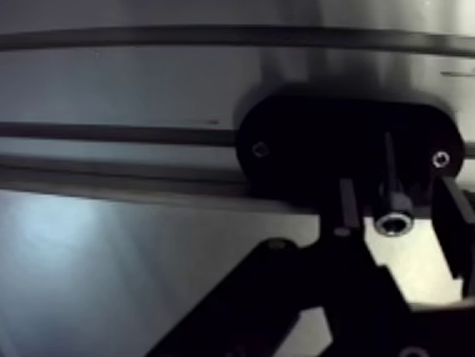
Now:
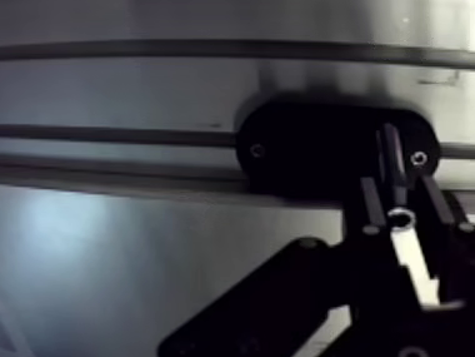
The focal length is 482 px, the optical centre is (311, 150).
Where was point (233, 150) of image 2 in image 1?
[232, 150]
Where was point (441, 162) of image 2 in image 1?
[465, 162]
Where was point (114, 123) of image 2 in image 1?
[103, 120]
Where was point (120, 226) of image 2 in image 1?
[111, 232]
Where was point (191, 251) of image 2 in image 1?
[189, 259]
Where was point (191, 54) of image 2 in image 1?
[187, 42]
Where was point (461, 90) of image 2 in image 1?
out of view
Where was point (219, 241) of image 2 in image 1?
[219, 249]
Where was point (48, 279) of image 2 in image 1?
[36, 288]
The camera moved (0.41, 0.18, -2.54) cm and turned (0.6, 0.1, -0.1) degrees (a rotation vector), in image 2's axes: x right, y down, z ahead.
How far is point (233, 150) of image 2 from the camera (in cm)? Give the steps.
Match in image 1: (232, 150)
Lens distortion: small
With the camera's turn undone = (232, 150) rotated by (-0.6, -0.1, 0.1) degrees = (231, 155)
Disparity in y = 155 - 150 = 5 px, too small to triangulate
Depth by eye: about 25.5 cm
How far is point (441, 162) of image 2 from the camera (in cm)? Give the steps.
Match in image 1: (465, 162)
Lens distortion: too large to triangulate
Depth by eye: about 25.1 cm
